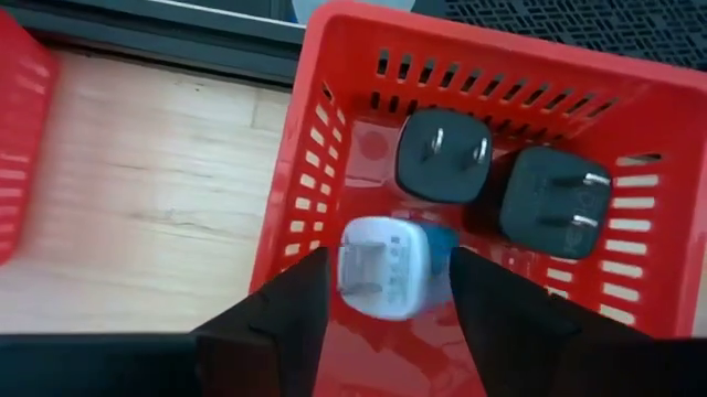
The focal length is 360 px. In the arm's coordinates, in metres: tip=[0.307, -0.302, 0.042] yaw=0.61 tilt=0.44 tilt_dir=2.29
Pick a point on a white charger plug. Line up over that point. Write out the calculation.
White charger plug: at (381, 268)
Spot straight below the gripper: (390, 261)
Error right in the picture ≈ -0.003 m
Error up in the picture ≈ -0.002 m
Picture right, in the arm's axes = (cos(yaw), sin(yaw)) = (cos(0.61), sin(0.61)) = (0.820, 0.573)
Picture up, in the arm's axes = (-sin(yaw), cos(yaw)) = (-0.573, 0.820)
Move = error right × picture right + error up × picture up = -0.003 × (0.820, 0.573) + (-0.002) × (-0.573, 0.820) = (-0.001, -0.003) m
Target = tip + move = (0.307, -0.302) + (-0.001, -0.003) = (0.306, -0.305) m
Length of the move = √((-0.001)² + (-0.003)²) = 0.003 m
Lined up before the move (within 0.02 m)? 0.003 < 0.02, so yes
